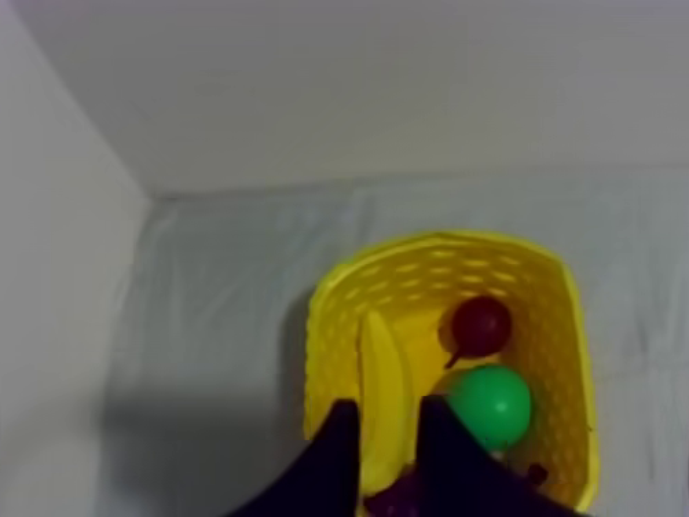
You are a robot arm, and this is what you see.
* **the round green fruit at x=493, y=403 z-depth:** 36.2 cm
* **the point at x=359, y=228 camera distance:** 52.0 cm
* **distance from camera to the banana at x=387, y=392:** 42.3 cm
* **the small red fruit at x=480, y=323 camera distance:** 40.9 cm
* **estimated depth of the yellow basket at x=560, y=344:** 36.3 cm
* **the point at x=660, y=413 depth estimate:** 38.5 cm
